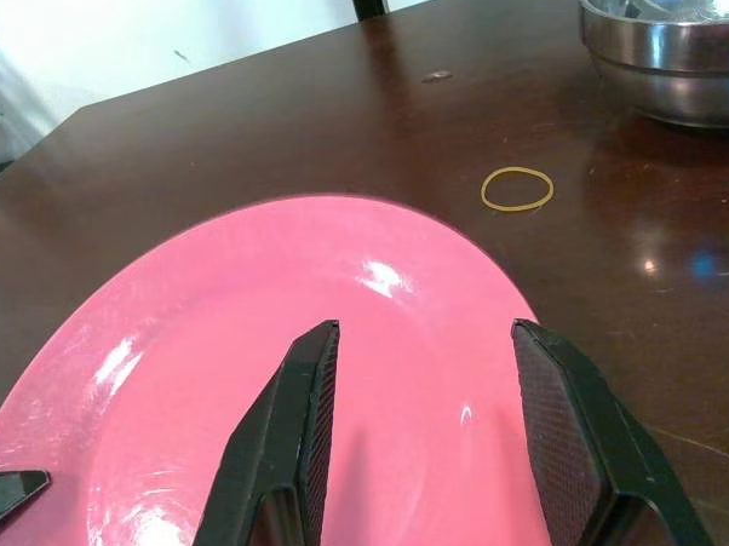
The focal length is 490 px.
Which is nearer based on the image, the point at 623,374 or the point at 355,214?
the point at 623,374

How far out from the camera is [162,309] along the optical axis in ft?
0.768

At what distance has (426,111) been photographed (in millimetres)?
350

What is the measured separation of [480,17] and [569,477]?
1.607 feet

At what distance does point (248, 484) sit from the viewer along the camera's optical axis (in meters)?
0.066

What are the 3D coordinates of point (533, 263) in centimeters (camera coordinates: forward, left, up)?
(20.9, -7.3, 0.4)

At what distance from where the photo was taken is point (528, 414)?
10.0 cm

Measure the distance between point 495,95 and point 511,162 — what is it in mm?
92

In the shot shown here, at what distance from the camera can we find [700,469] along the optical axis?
0.135m

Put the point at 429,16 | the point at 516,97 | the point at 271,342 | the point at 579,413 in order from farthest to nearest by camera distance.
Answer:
the point at 429,16 → the point at 516,97 → the point at 271,342 → the point at 579,413

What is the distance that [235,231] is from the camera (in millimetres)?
248

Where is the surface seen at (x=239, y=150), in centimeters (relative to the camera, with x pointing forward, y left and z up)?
(40.2, 10.2, 10.0)

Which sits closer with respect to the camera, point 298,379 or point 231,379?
point 298,379

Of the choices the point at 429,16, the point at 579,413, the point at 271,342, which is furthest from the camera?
the point at 429,16

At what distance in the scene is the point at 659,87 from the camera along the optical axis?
22.5cm

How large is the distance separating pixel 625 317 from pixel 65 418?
225mm

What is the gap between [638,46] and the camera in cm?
21.7

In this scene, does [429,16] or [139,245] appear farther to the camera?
[429,16]

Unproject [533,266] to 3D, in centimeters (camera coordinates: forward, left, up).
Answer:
(20.8, -7.2, 0.3)

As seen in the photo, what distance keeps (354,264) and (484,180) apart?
95mm

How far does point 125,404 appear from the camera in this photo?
0.208m

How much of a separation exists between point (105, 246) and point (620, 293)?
0.325 meters

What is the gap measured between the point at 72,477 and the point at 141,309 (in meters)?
0.076
